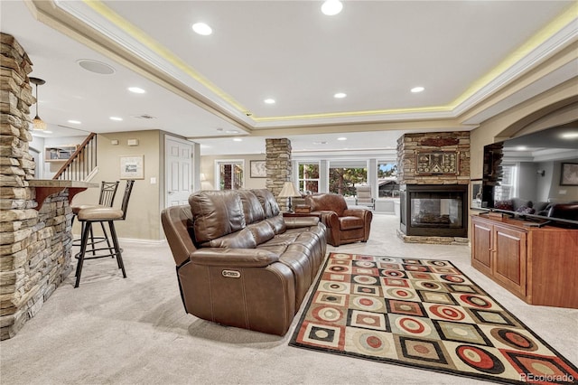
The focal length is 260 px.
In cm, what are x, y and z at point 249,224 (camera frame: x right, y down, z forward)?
(-44, 36, 287)

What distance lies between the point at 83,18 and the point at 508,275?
4370 millimetres

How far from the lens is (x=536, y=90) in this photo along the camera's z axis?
2.84 m

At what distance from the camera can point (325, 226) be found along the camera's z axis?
13.3ft

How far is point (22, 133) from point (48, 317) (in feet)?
4.94

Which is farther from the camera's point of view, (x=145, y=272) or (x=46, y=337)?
(x=145, y=272)

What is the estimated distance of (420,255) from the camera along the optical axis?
3982mm

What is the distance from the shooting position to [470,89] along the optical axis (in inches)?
139

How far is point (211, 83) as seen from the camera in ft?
11.1

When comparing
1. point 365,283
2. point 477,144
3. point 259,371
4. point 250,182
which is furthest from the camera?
point 250,182

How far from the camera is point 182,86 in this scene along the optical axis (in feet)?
10.1

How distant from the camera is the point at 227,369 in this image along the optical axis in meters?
1.49

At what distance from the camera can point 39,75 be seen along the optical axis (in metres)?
2.60

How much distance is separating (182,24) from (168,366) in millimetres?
2494

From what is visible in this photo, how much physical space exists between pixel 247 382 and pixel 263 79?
3.04 metres

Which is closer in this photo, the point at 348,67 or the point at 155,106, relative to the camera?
the point at 348,67

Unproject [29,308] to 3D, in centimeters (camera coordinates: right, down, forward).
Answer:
(-209, 93, 205)

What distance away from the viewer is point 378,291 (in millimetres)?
2572

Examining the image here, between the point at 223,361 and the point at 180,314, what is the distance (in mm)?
780

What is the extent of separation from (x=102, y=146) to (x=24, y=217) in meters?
3.91

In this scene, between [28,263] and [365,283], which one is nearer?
[28,263]

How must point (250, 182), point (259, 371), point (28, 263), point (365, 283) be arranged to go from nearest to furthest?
point (259, 371)
point (28, 263)
point (365, 283)
point (250, 182)

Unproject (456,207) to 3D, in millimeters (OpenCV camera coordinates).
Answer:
(3190, 284, 4863)
